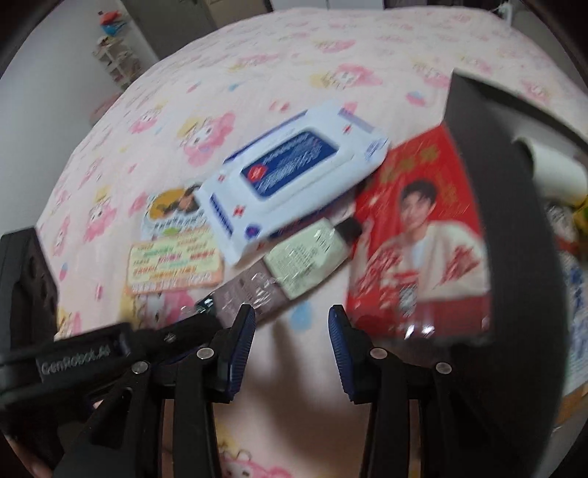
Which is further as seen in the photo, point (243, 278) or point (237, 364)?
point (243, 278)

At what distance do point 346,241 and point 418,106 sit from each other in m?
0.197

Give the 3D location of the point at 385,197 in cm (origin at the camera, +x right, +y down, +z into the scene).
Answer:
(6.3, -3.6, 14.0)

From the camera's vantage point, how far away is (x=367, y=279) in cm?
12.9

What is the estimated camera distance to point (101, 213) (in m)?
0.235

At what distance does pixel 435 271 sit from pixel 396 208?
50 mm

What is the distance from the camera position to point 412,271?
10.6 centimetres

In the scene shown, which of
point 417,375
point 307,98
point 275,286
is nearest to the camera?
point 417,375

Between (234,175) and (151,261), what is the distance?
0.110 metres

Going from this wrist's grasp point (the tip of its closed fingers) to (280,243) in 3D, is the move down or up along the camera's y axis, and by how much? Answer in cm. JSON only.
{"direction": "up", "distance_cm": 4.2}

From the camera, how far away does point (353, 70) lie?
23.5 centimetres

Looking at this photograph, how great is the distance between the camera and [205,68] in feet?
1.144

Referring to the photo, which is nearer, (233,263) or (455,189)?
(455,189)

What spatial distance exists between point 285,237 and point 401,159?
0.103 metres

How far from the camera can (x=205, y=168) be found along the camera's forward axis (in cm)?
21.4

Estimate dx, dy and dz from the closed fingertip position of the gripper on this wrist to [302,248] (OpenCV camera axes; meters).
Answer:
(0.006, -0.039, 0.017)

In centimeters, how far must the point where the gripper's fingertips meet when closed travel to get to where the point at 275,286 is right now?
2.2

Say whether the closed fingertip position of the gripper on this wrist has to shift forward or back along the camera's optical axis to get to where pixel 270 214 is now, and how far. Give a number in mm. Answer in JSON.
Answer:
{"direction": "forward", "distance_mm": 29}

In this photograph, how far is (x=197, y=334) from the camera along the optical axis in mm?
117

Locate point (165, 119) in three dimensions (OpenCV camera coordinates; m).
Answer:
(-0.210, -0.220, 0.288)

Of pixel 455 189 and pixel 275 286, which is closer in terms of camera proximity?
pixel 455 189

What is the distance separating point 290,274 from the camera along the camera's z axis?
142 mm

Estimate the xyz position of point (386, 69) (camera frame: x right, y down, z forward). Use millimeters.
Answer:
(137, -261, 225)

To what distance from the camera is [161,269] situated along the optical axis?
17.8cm

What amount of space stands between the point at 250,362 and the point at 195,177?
0.603 ft

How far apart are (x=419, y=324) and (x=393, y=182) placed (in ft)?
0.309

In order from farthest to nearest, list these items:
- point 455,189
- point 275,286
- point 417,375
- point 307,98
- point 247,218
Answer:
point 307,98
point 247,218
point 275,286
point 455,189
point 417,375
